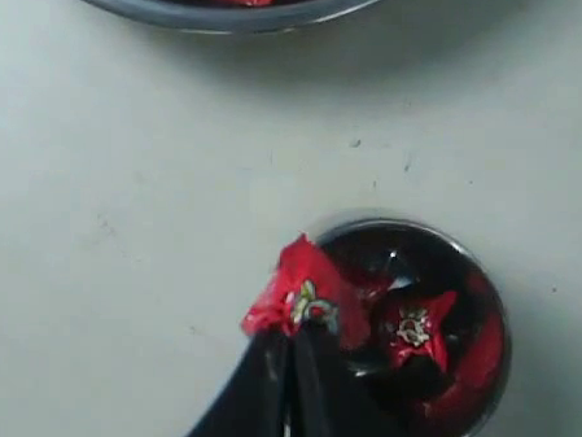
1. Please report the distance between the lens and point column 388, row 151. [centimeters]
About 24.7cm.
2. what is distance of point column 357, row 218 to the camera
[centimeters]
About 24.8cm.
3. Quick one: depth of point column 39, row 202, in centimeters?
About 25.4cm.
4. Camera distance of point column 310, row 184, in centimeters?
About 24.9cm.
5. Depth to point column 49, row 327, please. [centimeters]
About 25.4cm.
